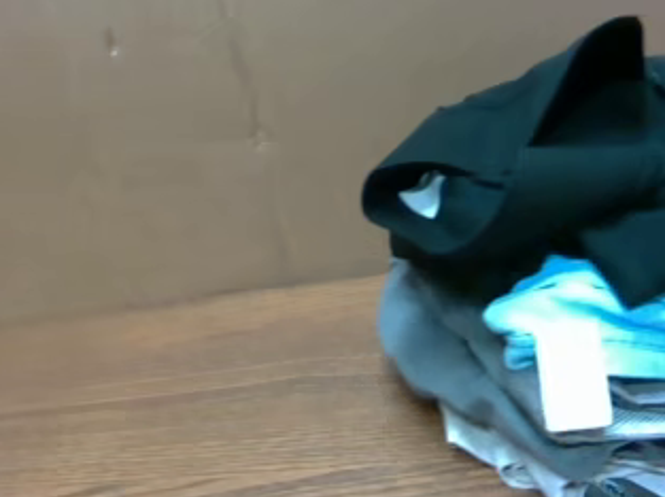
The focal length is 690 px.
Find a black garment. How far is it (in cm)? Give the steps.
Location: (632, 164)
Opposite edges: (584, 38), (652, 295)
Size in the image = √((652 - 584)² + (295 - 38)²) = 266 px
Actual size ≈ 13.1 cm
Distance from the camera = focal length × actual size / size in the image = 690 × 13.1 / 266 = 34.0 cm
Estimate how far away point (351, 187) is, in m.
0.615
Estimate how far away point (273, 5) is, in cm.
55.2
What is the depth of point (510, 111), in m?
0.409
